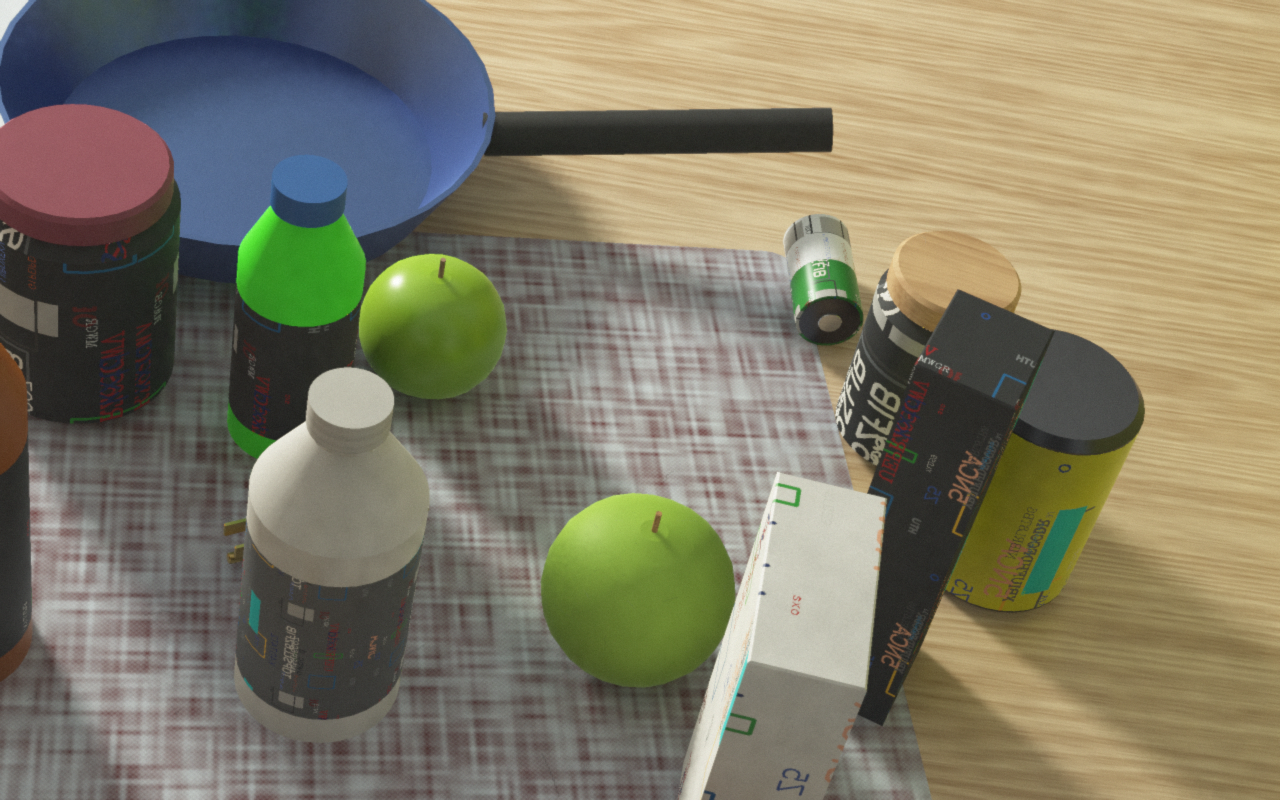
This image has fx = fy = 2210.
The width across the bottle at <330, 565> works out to 64mm.
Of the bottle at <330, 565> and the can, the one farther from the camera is the can.
